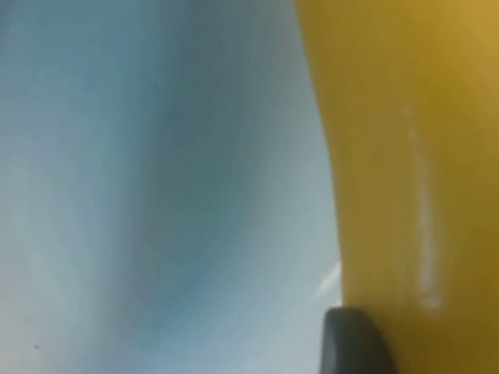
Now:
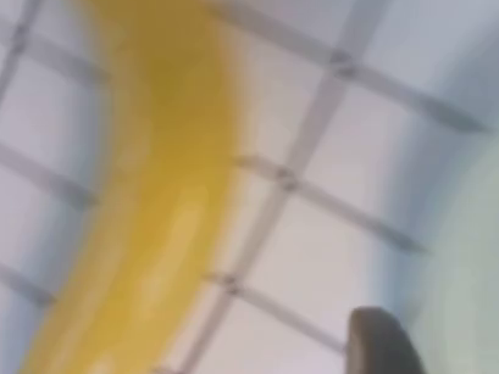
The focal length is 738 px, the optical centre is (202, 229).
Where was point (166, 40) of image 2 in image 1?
out of view
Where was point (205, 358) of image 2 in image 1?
out of view
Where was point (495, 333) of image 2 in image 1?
[17, 243]
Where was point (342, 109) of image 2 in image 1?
out of view
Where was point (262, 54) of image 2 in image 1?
out of view
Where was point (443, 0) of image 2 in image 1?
out of view
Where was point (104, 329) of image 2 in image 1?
out of view
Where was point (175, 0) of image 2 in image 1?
out of view
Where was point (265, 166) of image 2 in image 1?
out of view
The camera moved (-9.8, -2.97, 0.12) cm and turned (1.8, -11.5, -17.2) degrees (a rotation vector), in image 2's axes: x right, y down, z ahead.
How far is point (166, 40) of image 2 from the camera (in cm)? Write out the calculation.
In image 1: out of view, so can't triangulate
Depth ≈ 21.0 cm
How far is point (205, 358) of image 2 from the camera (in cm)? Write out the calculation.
In image 1: out of view, so can't triangulate
Depth ≈ 24.9 cm
